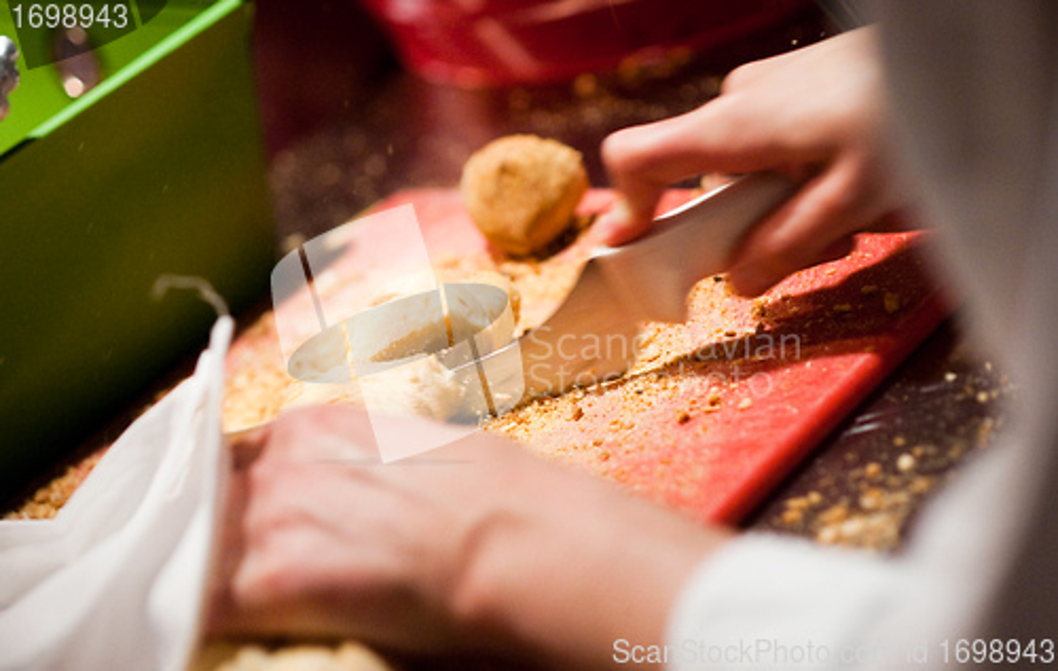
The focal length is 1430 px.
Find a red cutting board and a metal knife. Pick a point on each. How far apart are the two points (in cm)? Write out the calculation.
Red cutting board: pixel (724, 367), depth ≈ 65.9 cm
Metal knife: pixel (629, 293), depth ≈ 67.2 cm
Difference in the image plane ≈ 5.5 cm
Depth difference = 67.2 - 65.9 = 1.3 cm
Straight-line distance = sqrt(difference in the image plane^2 + depth difference^2) = sqrt(5.5^2 + 1.3^2) = 5.7 cm
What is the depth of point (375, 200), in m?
1.006
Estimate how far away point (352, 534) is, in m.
0.569
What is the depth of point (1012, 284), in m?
0.473
